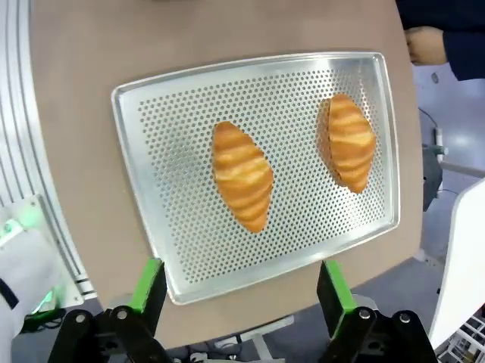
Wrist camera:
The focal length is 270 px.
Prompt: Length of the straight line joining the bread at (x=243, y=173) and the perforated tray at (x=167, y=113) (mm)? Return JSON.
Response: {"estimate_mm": 121}

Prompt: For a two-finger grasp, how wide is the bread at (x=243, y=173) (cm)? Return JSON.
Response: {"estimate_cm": 6.7}

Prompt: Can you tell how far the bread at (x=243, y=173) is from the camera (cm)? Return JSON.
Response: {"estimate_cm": 31.6}

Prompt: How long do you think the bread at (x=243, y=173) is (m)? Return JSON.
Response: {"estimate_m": 0.138}

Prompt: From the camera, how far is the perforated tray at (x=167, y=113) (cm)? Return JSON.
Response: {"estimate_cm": 32.6}

